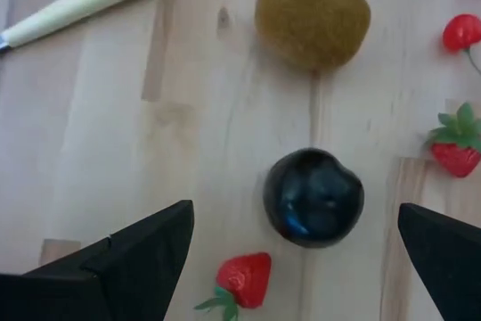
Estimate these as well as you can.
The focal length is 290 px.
Getting the TCP in line with the small strawberry at [243, 278] takes 1.0 inches left and 2.4 inches down.
From the hand's current position, the dark plum at [313, 196] is to the right.
The small strawberry at [243, 278] lies ahead of the gripper tips, along the gripper axis, by 1.3 inches.
